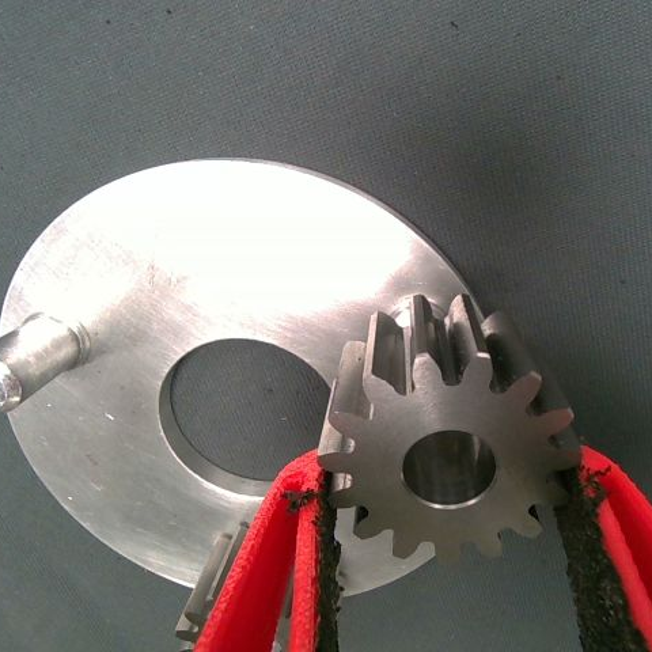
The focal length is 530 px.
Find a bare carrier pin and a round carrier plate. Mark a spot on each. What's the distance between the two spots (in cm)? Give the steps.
Bare carrier pin: pixel (21, 364), depth ≈ 11.3 cm
Round carrier plate: pixel (216, 326), depth ≈ 12.9 cm
Gap in the image plane ≈ 3.8 cm
Depth gap = 12.9 - 11.3 = 1.6 cm
Straight-line distance = sqrt(gap in the image plane^2 + depth gap^2) = sqrt(3.8^2 + 1.6^2) = 4.1 cm
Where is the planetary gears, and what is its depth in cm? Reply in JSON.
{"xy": [448, 457], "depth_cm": 9.0}
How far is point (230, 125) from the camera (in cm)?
11.8
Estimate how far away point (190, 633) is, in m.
0.135
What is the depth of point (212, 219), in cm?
11.9
